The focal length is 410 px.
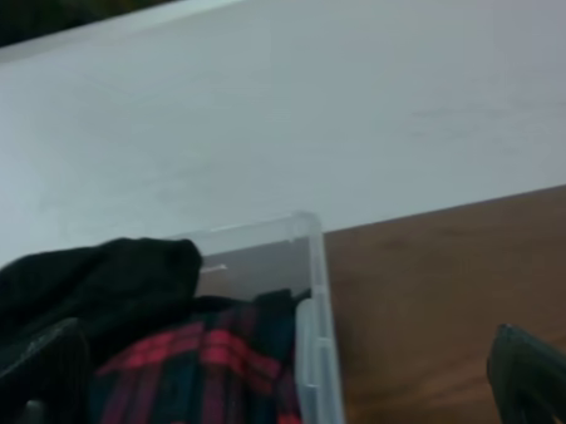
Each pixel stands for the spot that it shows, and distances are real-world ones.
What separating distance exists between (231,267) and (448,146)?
372 mm

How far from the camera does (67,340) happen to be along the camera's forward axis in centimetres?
8.8

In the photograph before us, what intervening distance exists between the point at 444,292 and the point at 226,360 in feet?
0.905

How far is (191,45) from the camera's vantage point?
1.773 feet

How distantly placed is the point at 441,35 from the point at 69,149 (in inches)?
21.46

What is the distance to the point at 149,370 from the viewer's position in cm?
25.9

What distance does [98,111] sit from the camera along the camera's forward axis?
57.7cm

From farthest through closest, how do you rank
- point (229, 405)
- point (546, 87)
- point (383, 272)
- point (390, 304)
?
1. point (546, 87)
2. point (383, 272)
3. point (390, 304)
4. point (229, 405)

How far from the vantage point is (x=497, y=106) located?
1.827 feet

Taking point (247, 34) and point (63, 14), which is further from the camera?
point (63, 14)

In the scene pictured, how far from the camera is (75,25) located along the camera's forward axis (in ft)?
1.924

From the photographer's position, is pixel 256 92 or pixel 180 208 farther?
pixel 180 208

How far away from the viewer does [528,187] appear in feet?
1.965

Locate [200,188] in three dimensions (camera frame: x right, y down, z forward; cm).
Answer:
(-12.5, -3.5, 61.5)

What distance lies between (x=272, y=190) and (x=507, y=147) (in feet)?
1.133

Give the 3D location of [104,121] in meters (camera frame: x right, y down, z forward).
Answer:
(-0.255, -0.130, 0.582)

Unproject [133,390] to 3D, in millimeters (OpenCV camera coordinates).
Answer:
(-90, 108, 248)

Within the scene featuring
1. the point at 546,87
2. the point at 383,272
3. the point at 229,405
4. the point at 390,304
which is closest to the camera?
the point at 229,405

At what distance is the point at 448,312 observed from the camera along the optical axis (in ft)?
1.336

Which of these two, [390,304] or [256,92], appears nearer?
[390,304]

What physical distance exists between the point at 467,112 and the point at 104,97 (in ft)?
1.665

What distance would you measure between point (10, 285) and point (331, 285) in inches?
13.22

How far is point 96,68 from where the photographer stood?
21.85 inches
